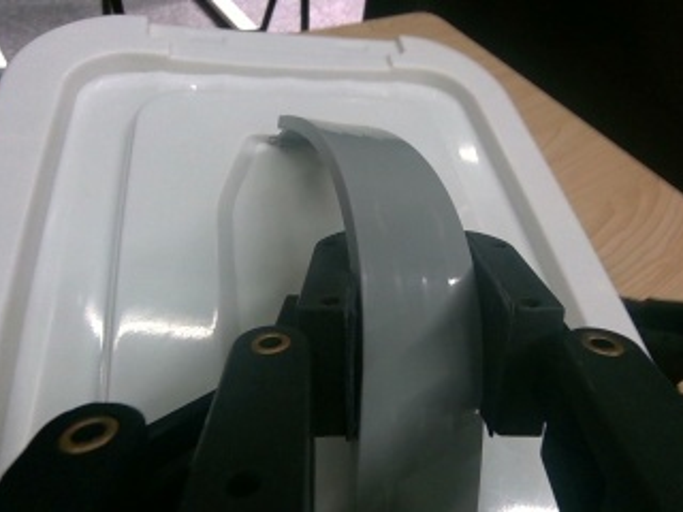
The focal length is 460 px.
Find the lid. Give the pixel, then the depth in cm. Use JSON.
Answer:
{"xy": [75, 214], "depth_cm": 12.3}

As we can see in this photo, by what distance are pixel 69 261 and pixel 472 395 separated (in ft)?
0.315

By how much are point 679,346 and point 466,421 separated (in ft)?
0.657

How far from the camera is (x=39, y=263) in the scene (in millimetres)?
109

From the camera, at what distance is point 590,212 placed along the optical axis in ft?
1.307

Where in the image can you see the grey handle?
[395, 246]

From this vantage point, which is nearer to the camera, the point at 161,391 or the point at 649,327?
the point at 161,391

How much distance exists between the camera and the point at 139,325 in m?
0.107

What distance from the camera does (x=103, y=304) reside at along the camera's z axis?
10.8cm

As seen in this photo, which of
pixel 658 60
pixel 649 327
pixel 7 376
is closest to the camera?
pixel 7 376

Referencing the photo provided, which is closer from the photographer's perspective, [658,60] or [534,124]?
[534,124]

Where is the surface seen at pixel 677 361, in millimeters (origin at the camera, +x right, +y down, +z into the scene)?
(164, 51, 215)

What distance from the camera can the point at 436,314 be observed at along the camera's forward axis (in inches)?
3.07

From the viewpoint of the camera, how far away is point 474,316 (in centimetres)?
8.0

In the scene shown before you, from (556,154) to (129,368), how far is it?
445 millimetres

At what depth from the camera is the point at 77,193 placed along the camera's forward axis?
0.423 ft

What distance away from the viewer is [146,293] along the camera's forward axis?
0.367 ft

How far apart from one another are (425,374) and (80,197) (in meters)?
0.105

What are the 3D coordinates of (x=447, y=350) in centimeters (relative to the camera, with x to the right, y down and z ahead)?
(1.8, 1.6, 7.7)
